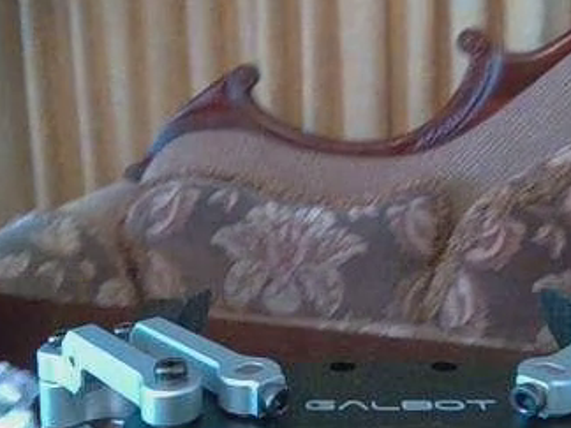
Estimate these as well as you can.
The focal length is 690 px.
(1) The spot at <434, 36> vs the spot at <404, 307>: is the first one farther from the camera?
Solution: yes
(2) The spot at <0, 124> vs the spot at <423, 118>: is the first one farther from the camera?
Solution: yes
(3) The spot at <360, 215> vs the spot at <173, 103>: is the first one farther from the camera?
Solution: no
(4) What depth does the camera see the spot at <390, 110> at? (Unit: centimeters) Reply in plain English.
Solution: 214 cm or so.
